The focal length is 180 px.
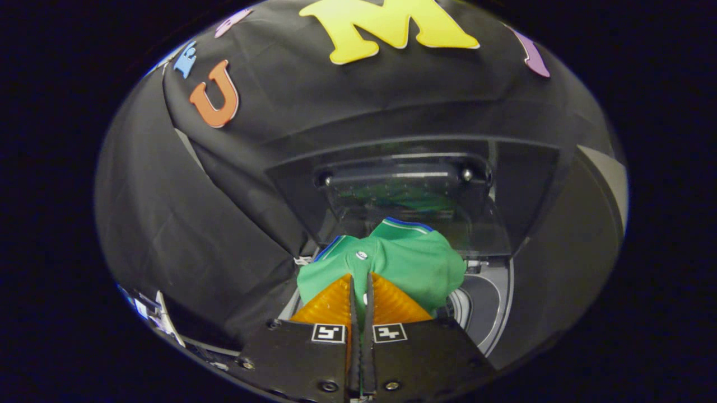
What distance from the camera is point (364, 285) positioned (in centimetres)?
12.0

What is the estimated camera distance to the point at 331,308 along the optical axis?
0.090m

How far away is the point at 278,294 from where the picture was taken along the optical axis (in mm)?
1012

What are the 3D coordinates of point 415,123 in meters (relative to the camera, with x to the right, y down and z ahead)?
(0.135, -0.242, 0.415)

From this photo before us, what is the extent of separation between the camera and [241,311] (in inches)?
31.25

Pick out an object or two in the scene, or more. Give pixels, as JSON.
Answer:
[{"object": "white-edged panel", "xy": [608, 168]}, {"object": "green shirt", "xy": [412, 259]}, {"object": "washing machine", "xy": [487, 305]}]

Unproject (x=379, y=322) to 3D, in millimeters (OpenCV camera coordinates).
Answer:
(8, 73, 77)

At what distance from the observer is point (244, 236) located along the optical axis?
2.768 feet

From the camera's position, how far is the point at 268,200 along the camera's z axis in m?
0.835

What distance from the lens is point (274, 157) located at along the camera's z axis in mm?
597

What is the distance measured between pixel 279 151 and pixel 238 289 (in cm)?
101.0

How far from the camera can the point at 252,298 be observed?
2.935 ft

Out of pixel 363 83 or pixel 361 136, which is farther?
pixel 361 136

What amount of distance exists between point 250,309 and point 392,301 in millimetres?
1379

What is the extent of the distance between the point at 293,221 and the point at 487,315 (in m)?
0.991

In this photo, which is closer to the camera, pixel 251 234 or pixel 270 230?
pixel 251 234

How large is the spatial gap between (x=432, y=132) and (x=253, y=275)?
1.264 meters

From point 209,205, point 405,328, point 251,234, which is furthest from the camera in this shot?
point 251,234
